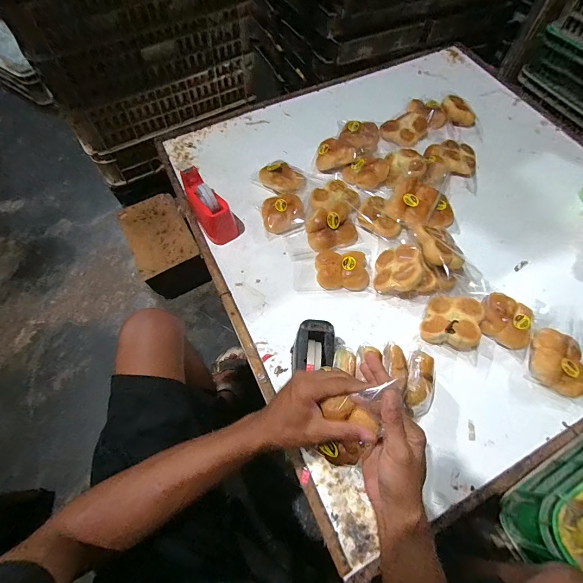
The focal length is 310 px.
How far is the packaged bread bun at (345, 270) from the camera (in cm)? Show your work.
Endpoints: (315, 270), (367, 270)
Physical size: about 12.5 cm
Apparent size = 367 - 315 = 52 px
Depth = focal length * physical size / apparent size = 310 * 12.5 / 52 = 74.5 cm
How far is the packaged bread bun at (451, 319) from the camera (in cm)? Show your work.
Endpoints: (420, 323), (480, 323)
Physical size: about 13.0 cm
Apparent size = 480 - 420 = 60 px
Depth = focal length * physical size / apparent size = 310 * 13.0 / 60 = 67.2 cm
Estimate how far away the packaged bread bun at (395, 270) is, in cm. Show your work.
Endpoints: (401, 244), (401, 295)
Physical size: about 11.7 cm
Apparent size = 295 - 244 = 51 px
Depth = focal length * physical size / apparent size = 310 * 11.7 / 51 = 71.1 cm
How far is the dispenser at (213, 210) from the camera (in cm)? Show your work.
Endpoints: (187, 168), (229, 242)
Physical size: about 22.3 cm
Apparent size = sqrt((229 - 187)^2 + (242 - 168)^2) = 85 px
Depth = focal length * physical size / apparent size = 310 * 22.3 / 85 = 81.3 cm
